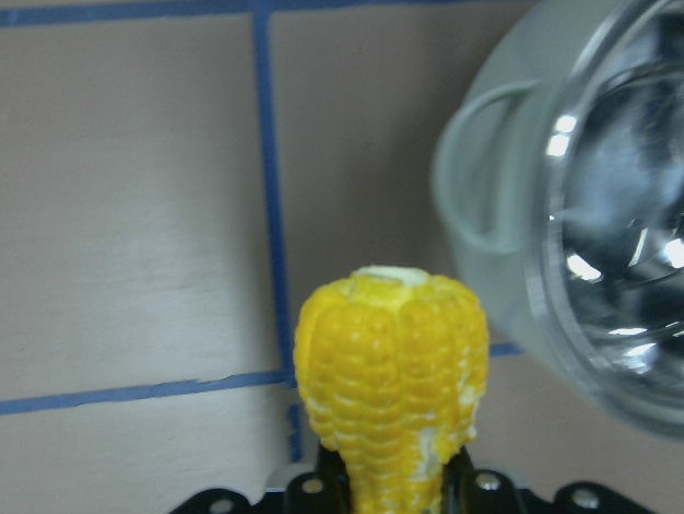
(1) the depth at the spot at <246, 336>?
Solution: 34.0 centimeters
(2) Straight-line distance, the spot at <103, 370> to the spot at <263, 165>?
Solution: 17.3 centimeters
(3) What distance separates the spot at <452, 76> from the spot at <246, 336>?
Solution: 21.4 centimeters
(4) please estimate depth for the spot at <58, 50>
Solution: 29.4 centimeters
